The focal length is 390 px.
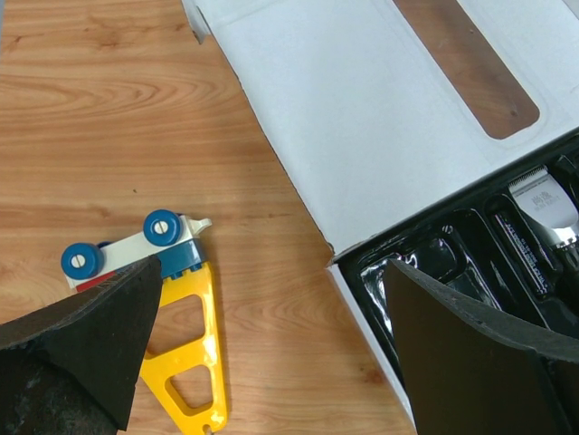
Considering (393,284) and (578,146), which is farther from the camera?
(578,146)

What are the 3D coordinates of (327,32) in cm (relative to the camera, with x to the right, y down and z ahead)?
(3.0, -14.7, 31.2)

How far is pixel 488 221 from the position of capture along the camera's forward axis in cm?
28.9

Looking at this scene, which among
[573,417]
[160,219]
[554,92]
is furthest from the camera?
[554,92]

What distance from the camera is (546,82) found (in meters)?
0.30

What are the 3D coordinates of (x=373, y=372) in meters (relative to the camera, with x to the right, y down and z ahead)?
(0.068, 0.125, 0.318)

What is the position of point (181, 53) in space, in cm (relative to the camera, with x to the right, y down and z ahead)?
(-10.3, -15.6, 36.8)

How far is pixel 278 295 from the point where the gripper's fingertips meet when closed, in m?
0.19

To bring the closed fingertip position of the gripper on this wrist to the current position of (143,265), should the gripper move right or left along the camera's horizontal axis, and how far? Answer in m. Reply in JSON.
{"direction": "left", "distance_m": 0.042}

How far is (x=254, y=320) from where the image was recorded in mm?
325

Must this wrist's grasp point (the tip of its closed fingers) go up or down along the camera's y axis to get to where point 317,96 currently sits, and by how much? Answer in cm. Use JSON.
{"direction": "up", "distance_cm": 11.1}

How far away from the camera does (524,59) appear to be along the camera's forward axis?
11.96 inches

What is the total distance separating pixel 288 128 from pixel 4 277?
0.28 meters

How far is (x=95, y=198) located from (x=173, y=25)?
180 millimetres

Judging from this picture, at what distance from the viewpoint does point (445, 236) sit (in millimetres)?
302

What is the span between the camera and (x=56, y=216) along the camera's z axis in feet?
1.12

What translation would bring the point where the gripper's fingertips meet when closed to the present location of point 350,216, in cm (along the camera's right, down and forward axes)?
(5.0, -2.0, 13.0)

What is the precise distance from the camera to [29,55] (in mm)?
367

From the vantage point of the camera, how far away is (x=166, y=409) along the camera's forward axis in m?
0.29

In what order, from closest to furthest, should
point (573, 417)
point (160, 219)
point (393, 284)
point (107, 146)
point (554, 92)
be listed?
point (573, 417), point (393, 284), point (160, 219), point (554, 92), point (107, 146)

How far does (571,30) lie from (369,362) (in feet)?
0.99

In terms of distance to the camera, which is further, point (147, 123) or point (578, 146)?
point (147, 123)

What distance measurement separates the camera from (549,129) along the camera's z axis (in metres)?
0.29

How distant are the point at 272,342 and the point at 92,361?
0.24 metres

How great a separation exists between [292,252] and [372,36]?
0.605ft

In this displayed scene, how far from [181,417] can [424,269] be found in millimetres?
218

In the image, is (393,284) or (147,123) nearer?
(393,284)
